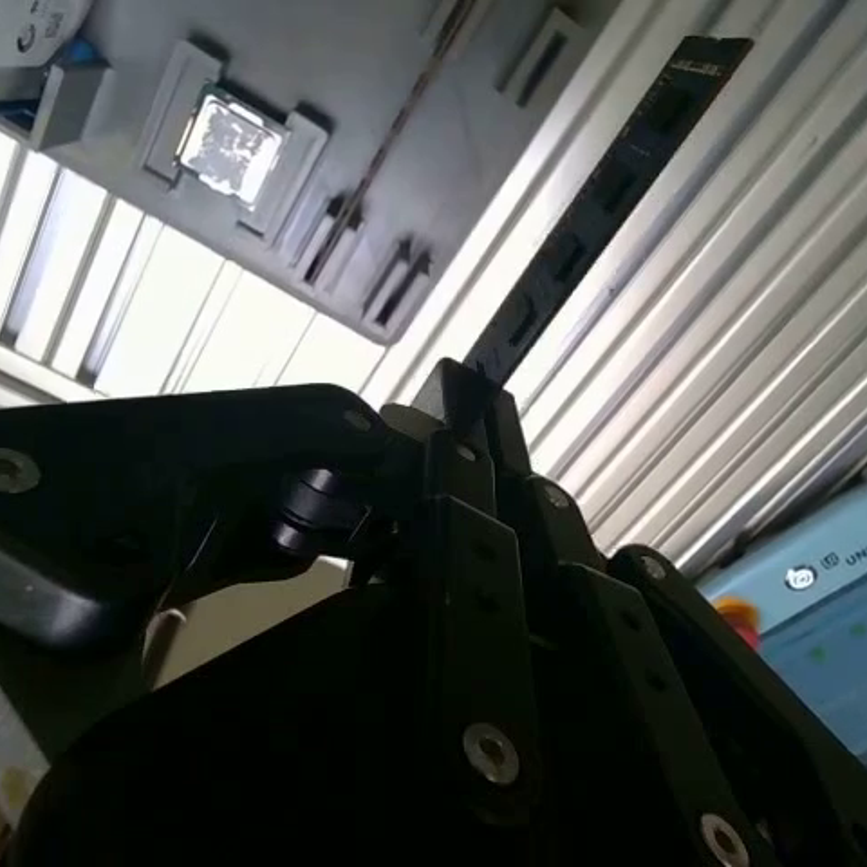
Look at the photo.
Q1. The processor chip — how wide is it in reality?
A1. 3.5cm.

